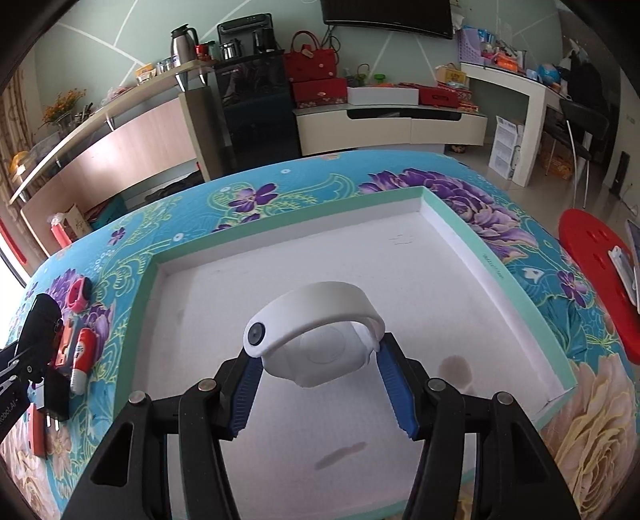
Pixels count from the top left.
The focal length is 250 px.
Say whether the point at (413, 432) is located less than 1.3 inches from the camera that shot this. No.
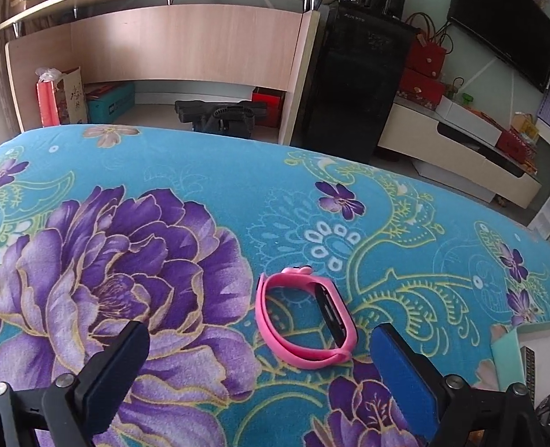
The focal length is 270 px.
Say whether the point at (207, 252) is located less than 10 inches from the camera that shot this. Yes.
